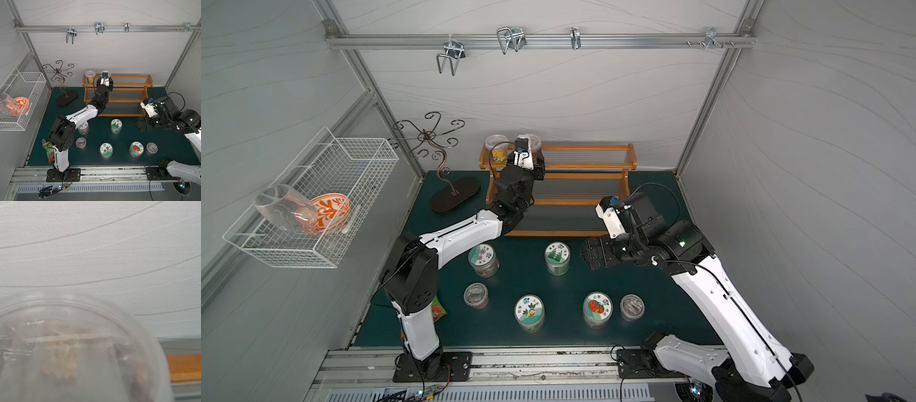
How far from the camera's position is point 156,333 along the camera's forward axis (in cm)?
46.9

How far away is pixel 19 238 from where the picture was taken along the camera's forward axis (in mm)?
320

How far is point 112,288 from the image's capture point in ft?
1.317

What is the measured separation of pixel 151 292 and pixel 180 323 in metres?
0.091

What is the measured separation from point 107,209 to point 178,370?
0.744ft

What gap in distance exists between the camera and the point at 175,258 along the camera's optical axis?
1.333 feet

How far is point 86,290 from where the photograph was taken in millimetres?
391

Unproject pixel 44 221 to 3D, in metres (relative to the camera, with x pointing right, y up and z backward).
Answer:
(-0.082, 0.110, -0.318)

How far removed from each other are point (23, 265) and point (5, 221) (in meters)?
0.069

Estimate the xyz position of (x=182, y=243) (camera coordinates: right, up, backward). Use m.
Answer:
(0.128, 0.091, -0.396)

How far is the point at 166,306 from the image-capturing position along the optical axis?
0.447m

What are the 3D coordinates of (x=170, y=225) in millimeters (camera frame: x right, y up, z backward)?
(105, 113, -376)

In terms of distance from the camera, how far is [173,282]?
1.400 feet

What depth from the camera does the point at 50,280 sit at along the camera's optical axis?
0.365 m

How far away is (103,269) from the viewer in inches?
14.99
